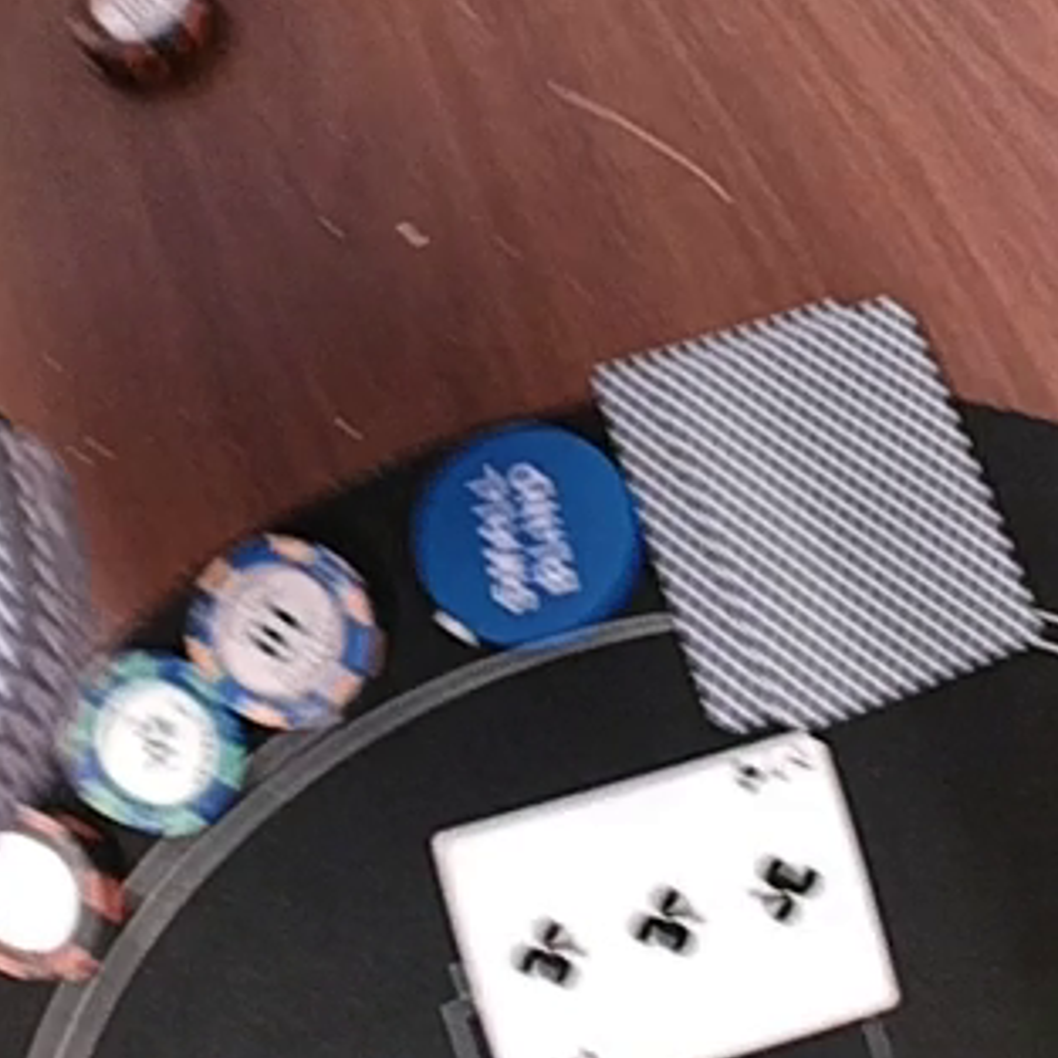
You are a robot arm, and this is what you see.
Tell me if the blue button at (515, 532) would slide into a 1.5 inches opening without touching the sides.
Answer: No
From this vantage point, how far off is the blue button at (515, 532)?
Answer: Around 25.0 centimeters
